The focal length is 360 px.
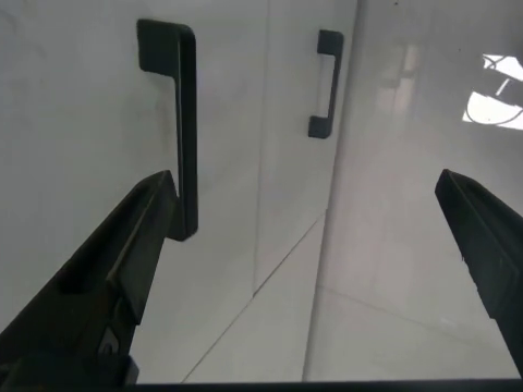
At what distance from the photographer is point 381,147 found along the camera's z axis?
1.752ft

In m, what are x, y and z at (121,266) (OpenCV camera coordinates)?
(-0.034, 0.017, 0.088)

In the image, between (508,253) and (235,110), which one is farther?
(235,110)

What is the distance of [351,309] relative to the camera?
0.67 m

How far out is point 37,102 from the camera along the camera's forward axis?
5.09 inches

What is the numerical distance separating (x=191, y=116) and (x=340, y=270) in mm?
551

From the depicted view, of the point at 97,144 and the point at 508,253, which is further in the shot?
the point at 97,144

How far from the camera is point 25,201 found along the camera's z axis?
13.4 cm

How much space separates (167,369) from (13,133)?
18.5cm

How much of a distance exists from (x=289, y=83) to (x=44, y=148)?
0.652 ft

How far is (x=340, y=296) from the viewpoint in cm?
67.6

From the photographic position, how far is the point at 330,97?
0.34 meters

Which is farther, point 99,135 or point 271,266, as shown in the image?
point 271,266

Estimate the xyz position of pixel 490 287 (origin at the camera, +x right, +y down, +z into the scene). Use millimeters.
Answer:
(62, 25, 91)

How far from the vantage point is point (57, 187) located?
14.3 cm

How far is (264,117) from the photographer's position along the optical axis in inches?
10.63

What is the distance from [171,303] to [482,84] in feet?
1.50
